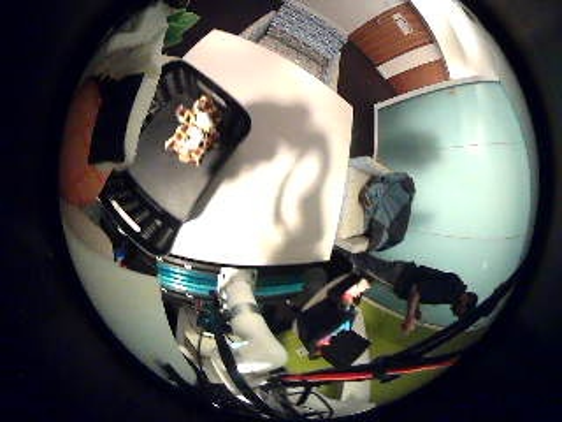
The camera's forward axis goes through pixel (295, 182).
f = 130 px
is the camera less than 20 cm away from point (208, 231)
No
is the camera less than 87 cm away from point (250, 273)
Yes
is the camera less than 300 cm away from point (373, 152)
Yes
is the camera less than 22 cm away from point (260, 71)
No
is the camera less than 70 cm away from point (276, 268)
Yes
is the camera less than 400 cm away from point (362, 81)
Yes
